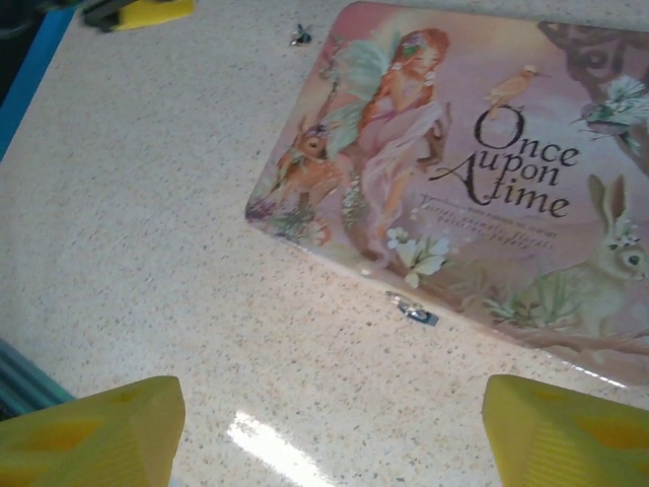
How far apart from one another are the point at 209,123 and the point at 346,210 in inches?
9.62

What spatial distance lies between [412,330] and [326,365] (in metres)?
0.07

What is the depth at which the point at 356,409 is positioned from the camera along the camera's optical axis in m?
0.30

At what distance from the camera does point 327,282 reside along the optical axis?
0.33m

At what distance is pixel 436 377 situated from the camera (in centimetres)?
28.5

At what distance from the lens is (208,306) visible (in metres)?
0.37

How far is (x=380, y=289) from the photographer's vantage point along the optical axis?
0.776 feet

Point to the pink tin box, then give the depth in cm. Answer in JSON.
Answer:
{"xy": [487, 183], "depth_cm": 22.0}

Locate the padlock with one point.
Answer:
(413,307)

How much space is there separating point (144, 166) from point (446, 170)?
34.5 centimetres

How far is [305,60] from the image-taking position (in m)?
0.39

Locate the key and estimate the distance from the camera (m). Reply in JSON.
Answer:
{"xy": [300, 36], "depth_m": 0.400}

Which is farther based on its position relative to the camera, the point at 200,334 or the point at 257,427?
the point at 200,334

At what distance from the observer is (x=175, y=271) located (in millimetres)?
389

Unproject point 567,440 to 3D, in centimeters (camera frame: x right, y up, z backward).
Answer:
(3.8, -3.1, -6.3)

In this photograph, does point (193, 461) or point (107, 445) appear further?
point (193, 461)

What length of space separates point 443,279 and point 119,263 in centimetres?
34.8

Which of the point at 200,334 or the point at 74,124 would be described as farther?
the point at 74,124

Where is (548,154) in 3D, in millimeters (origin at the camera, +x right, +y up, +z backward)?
(119, 50, -212)

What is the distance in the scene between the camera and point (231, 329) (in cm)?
35.3
